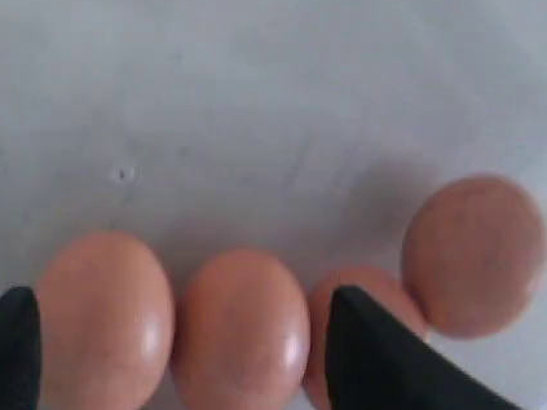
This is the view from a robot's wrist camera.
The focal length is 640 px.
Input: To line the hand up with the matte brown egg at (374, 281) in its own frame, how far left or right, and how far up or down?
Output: It's 61 mm right and 38 mm down in the gripper's frame.
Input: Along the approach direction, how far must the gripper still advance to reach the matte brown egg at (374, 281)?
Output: Something like 80 mm.
